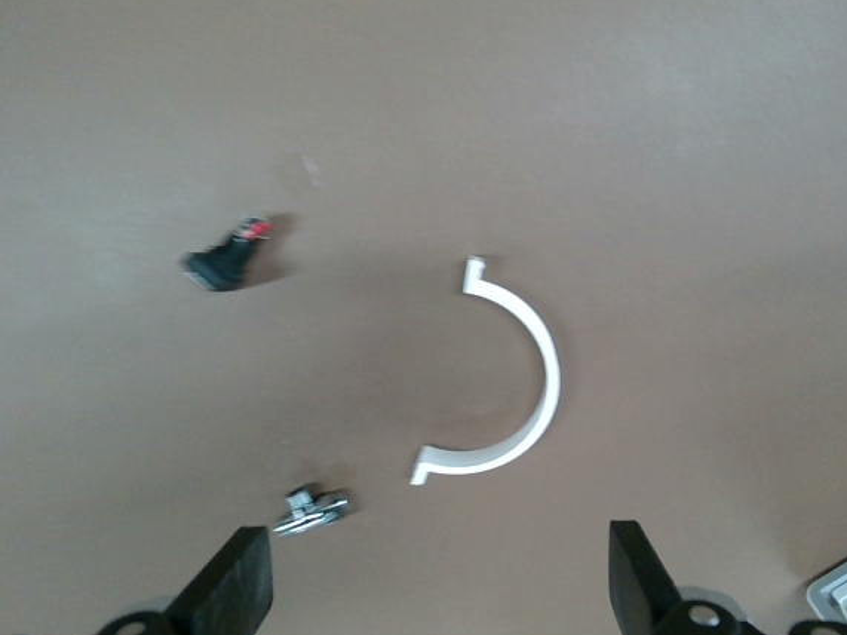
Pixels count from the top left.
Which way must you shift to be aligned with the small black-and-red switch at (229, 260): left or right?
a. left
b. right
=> a.
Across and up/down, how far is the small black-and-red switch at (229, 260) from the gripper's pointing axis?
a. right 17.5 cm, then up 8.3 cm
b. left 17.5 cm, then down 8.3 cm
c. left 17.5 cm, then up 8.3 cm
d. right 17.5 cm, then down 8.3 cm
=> c.
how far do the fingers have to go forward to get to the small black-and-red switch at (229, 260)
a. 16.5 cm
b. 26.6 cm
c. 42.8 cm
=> b.
